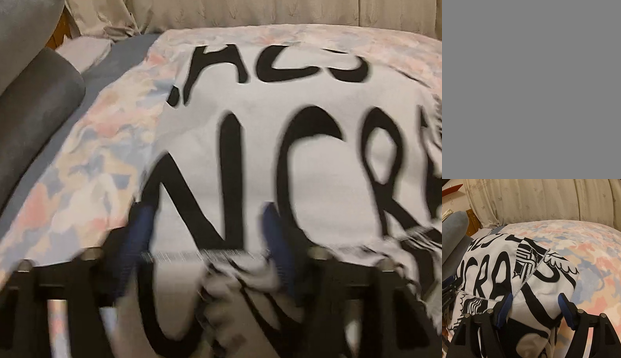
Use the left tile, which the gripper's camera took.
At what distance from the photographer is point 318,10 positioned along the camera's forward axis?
878mm

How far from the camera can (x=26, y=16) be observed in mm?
284

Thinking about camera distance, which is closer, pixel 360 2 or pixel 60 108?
pixel 60 108

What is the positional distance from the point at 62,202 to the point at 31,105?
0.899 ft

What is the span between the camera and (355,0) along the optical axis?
78.7 cm

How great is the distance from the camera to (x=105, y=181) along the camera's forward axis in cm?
38.2

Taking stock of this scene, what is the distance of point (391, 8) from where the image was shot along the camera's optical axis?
0.746 m

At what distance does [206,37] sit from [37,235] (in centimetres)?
85.4

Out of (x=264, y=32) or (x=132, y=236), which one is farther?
(x=264, y=32)

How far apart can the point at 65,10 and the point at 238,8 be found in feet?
3.165

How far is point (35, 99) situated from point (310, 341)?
63.3cm

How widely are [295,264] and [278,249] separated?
0.014m

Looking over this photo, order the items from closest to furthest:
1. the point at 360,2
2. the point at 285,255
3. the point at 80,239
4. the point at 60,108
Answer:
1. the point at 285,255
2. the point at 80,239
3. the point at 60,108
4. the point at 360,2

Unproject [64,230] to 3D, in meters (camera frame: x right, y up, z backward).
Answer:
(-0.237, -0.089, -0.314)

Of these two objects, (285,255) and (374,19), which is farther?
(374,19)

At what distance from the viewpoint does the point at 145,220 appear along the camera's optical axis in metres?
0.103

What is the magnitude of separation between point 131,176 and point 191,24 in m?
0.985

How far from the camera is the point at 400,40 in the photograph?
0.719 meters

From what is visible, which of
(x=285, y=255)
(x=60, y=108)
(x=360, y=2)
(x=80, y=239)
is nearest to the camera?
(x=285, y=255)

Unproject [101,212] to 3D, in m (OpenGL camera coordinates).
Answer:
(-0.182, -0.056, -0.340)

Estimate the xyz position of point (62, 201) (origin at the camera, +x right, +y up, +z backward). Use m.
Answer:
(-0.270, -0.048, -0.351)

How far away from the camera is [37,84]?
42.7 centimetres

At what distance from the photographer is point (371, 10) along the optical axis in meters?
0.795
